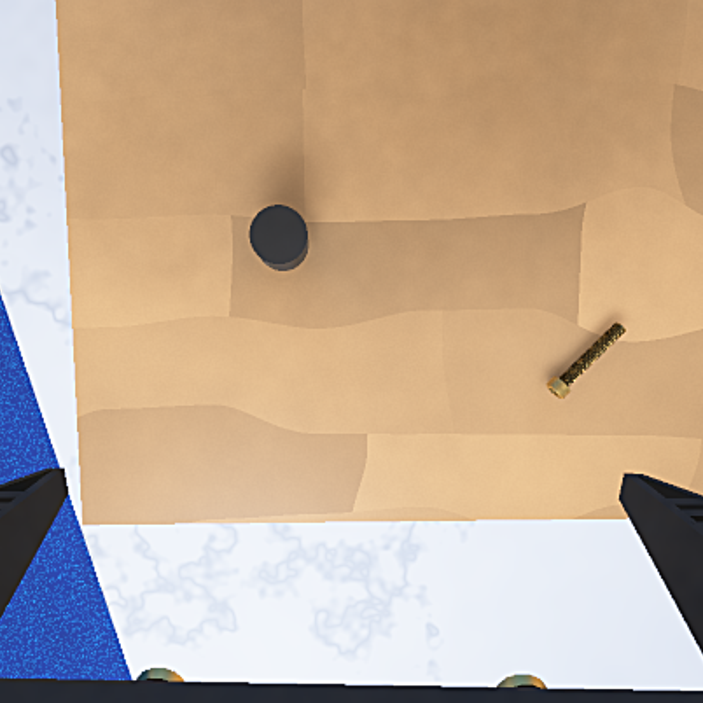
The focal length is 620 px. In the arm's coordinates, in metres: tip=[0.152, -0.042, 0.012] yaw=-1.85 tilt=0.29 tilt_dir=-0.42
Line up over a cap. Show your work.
Cap: at (278, 236)
Where the gripper would land: (329, 408)
Error right in the picture ~ -0.016 m
Error up in the picture ~ 0.057 m
Picture right, in the arm's axes = (cos(yaw), sin(yaw)) = (cos(-1.85), sin(-1.85)) = (-0.276, -0.961)
Picture up, in the arm's axes = (-sin(yaw), cos(yaw)) = (0.961, -0.276)
Move = error right * picture right + error up * picture up = -0.016 * (-0.276, -0.961) + 0.057 * (0.961, -0.276) = (0.059, 0.000) m
Target = tip + move = (0.152, -0.042) + (0.059, 0.000) = (0.211, -0.042) m
Distance to move = sqrt(0.059**2 + 0.000**2) = 0.059 m
Lined up already (within 0.02 m)? 0.059 >= 0.02, so no
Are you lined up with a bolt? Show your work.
Bolt: at (584, 362)
Where the gripper would land: (329, 408)
Error right in the picture ~ 0.089 m
Error up in the picture ~ 0.017 m
Picture right, in the arm's axes = (cos(yaw), sin(yaw)) = (cos(-1.85), sin(-1.85)) = (-0.276, -0.961)
Picture up, in the arm's axes = (-sin(yaw), cos(yaw)) = (0.961, -0.276)
Move = error right * picture right + error up * picture up = 0.089 * (-0.276, -0.961) + 0.017 * (0.961, -0.276) = (-0.008, -0.090) m
Target = tip + move = (0.152, -0.042) + (-0.008, -0.090) = (0.144, -0.132) m
Distance to move = sqrt((-0.008)**2 + (-0.090)**2) = 0.090 m
Lined up (within 0.02 m)? 0.090 >= 0.02, so no
